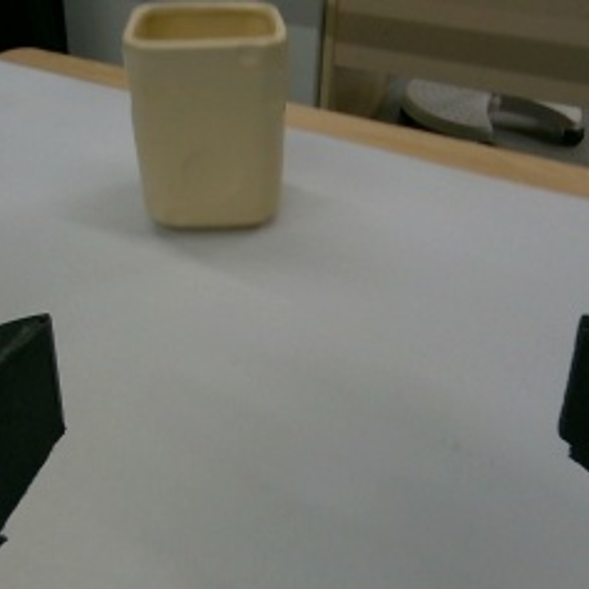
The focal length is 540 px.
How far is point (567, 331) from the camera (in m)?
0.26
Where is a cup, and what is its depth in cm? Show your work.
Location: (207, 118)
Edges: (132, 115), (284, 115)
Size in the image = 284 - 132 = 152 px
True size ≈ 7.8 cm
Depth = focal length * true size / size in the image = 540 * 7.8 / 152 = 27.7 cm
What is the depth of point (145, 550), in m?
0.18
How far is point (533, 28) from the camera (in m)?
1.20
